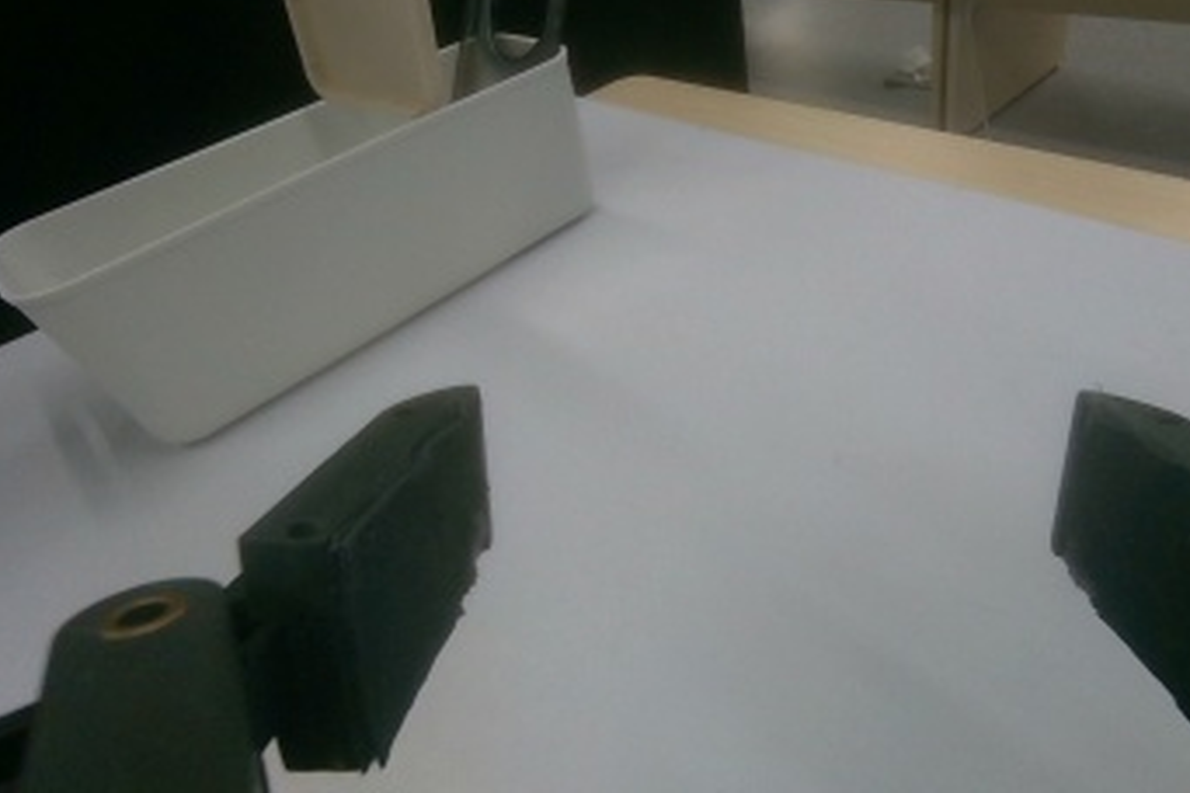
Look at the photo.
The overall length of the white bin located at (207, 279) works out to 25.7 centimeters.
